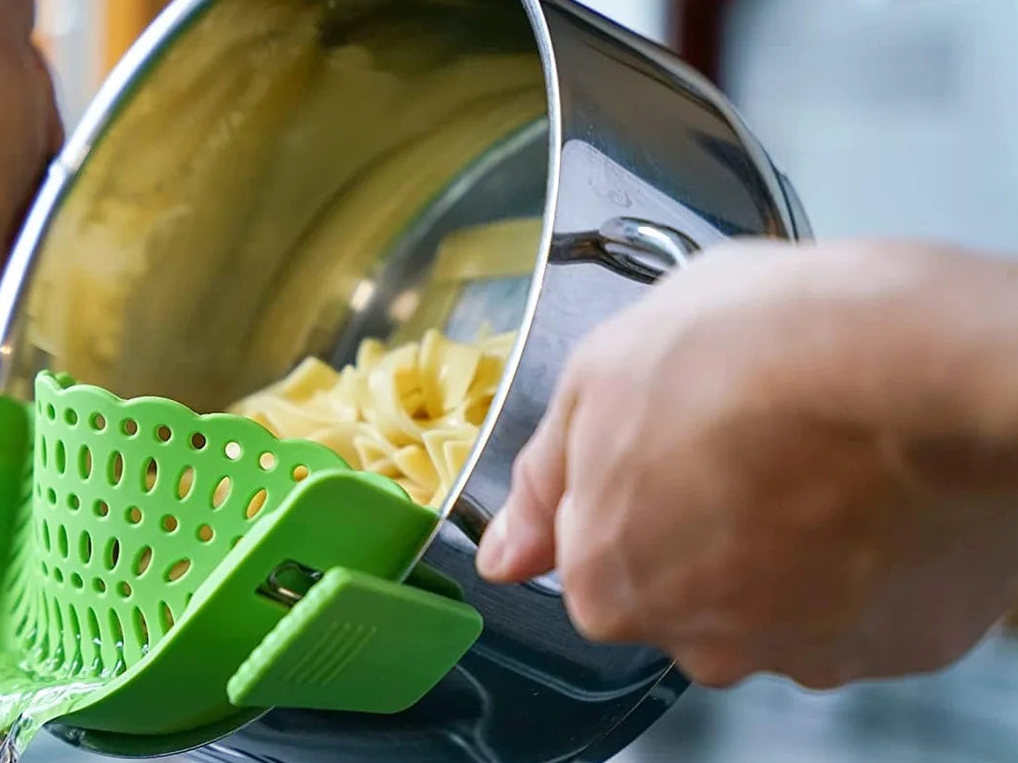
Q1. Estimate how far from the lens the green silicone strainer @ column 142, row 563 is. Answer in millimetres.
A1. 970 millimetres

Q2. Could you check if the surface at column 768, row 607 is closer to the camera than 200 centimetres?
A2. yes

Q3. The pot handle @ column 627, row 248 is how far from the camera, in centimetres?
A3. 96.5 centimetres

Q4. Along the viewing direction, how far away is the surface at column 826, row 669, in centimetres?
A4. 91.2 centimetres

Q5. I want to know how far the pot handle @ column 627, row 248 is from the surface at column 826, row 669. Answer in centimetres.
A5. 14.5 centimetres

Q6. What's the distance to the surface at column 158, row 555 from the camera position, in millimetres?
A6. 954 millimetres

